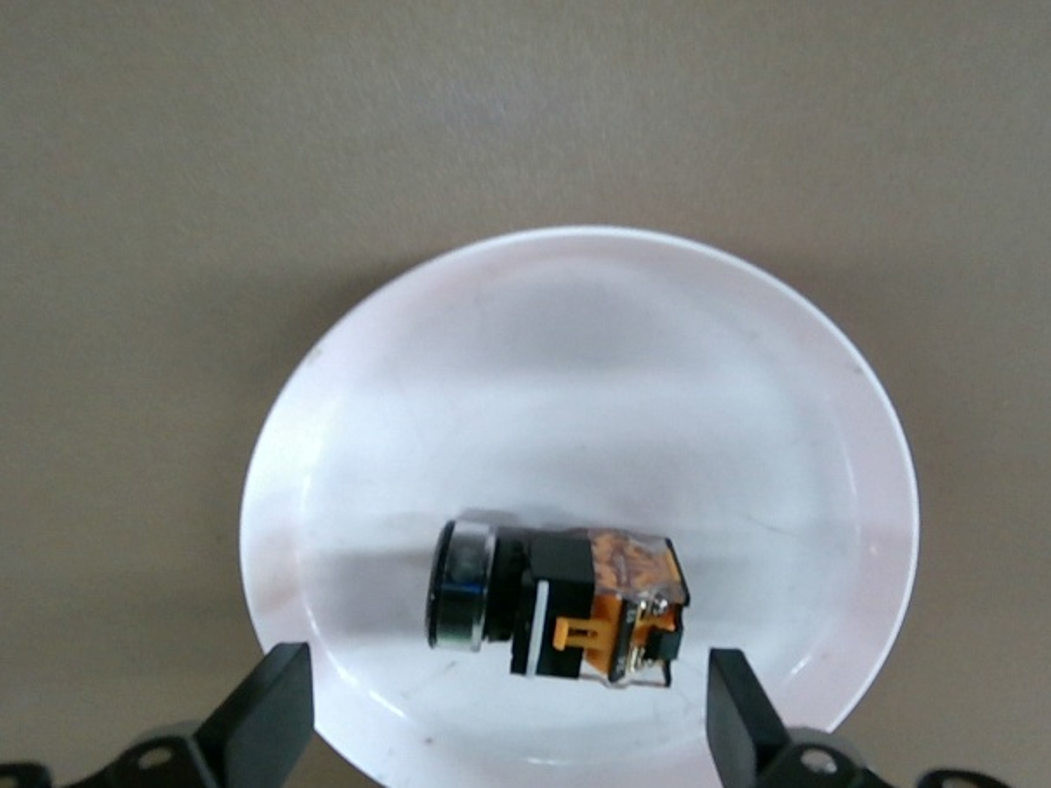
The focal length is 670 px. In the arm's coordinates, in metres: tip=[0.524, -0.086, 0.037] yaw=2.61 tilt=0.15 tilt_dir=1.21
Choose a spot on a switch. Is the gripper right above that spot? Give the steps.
Switch: pixel (560, 601)
Spot straight below the gripper: (516, 649)
Offset right in the image: about 0.011 m
Offset up in the image: about 0.013 m
Image right, in the arm's axes = (cos(yaw), sin(yaw)) = (cos(2.61), sin(2.61)) = (-0.862, 0.507)
Image up, in the arm's axes = (-sin(yaw), cos(yaw)) = (-0.507, -0.862)
Move = offset right * image right + offset up * image up = 0.011 * (-0.862, 0.507) + 0.013 * (-0.507, -0.862) = (-0.016, -0.006) m
New position = tip + move = (0.524, -0.086) + (-0.016, -0.006) = (0.508, -0.092) m
Distance to move = sqrt((-0.016)^2 + (-0.006)^2) = 0.017 m
Lined up (within 0.02 m)? 0.017 < 0.02, so yes
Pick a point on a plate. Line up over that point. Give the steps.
Plate: pixel (697, 401)
Spot straight below the gripper: (516, 649)
Offset right in the image: about 0.052 m
Offset up in the image: about 0.055 m
Image right, in the arm's axes = (cos(yaw), sin(yaw)) = (cos(2.61), sin(2.61)) = (-0.862, 0.507)
Image up, in the arm's axes = (-sin(yaw), cos(yaw)) = (-0.507, -0.862)
Move = offset right * image right + offset up * image up = 0.052 * (-0.862, 0.507) + 0.055 * (-0.507, -0.862) = (-0.073, -0.021) m
New position = tip + move = (0.524, -0.086) + (-0.073, -0.021) = (0.451, -0.107) m
Distance to move = sqrt((-0.073)^2 + (-0.021)^2) = 0.076 m
Lined up to begin with (within 0.02 m)? 0.076 >= 0.02, so no
